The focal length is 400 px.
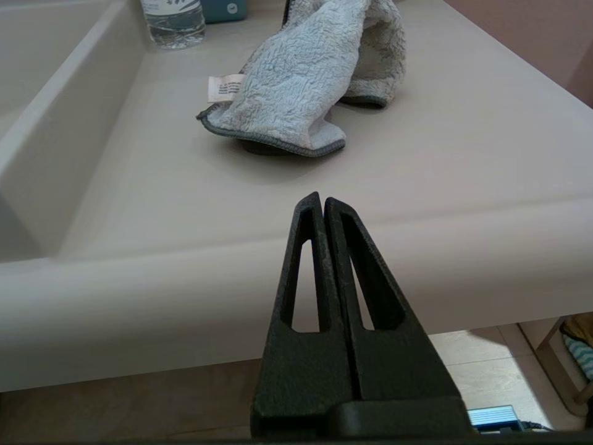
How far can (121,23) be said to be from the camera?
373 millimetres

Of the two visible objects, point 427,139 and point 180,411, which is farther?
point 180,411

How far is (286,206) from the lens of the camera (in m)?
0.244

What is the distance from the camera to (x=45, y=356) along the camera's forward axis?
0.707ft

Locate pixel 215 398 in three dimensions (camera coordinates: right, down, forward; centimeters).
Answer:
(-18.3, 40.1, 90.0)

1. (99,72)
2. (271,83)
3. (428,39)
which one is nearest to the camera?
(271,83)

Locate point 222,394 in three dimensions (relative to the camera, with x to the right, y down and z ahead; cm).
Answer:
(-17.1, 39.3, 90.8)

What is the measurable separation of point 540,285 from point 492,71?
8.70 inches

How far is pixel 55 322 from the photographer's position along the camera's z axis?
0.206 meters

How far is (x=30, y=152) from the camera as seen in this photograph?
0.220 meters

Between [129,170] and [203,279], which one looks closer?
[203,279]

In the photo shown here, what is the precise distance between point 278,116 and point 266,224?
0.228 feet

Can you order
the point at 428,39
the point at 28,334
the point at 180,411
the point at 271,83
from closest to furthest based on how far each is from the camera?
the point at 28,334 < the point at 271,83 < the point at 428,39 < the point at 180,411

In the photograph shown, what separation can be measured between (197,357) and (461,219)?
17.3 cm

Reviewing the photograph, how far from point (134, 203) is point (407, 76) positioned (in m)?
0.261

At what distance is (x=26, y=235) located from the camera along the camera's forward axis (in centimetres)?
21.1

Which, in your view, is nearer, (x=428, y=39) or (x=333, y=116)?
(x=333, y=116)

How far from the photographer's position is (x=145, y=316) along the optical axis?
0.210 metres

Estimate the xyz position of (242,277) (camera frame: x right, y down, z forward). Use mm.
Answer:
(-29, 29, 211)

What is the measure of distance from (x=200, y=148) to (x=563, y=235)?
0.797 feet

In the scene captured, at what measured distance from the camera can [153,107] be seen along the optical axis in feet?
1.143

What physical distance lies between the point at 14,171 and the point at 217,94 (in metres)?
0.130

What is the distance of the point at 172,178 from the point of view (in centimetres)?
27.2
